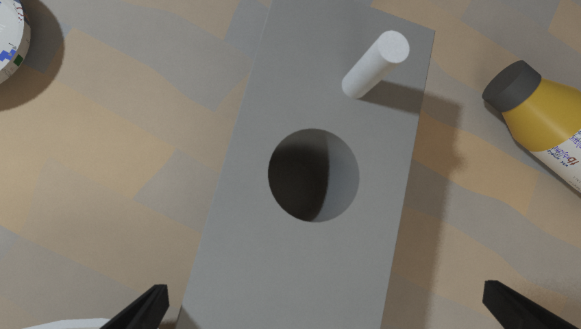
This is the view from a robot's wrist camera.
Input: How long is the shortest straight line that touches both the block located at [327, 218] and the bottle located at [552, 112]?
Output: 6.9cm
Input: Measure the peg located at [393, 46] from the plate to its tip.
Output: 3.4cm
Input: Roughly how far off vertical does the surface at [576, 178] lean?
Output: 0°
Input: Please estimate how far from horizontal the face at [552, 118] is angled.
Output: 44°
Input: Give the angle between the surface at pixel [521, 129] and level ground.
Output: 87°
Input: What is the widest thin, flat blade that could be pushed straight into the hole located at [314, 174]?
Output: 3.7cm
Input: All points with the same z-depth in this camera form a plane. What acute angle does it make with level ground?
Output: 14°
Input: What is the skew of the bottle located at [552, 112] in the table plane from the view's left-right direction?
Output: 36°
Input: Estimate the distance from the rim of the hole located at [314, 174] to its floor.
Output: 6.7cm
